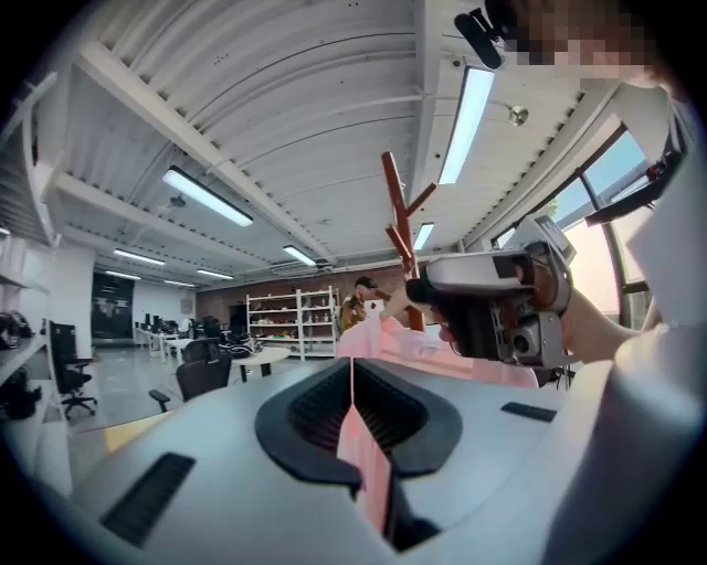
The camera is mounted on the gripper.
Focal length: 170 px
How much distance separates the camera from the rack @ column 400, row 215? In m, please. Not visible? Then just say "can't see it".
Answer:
0.36
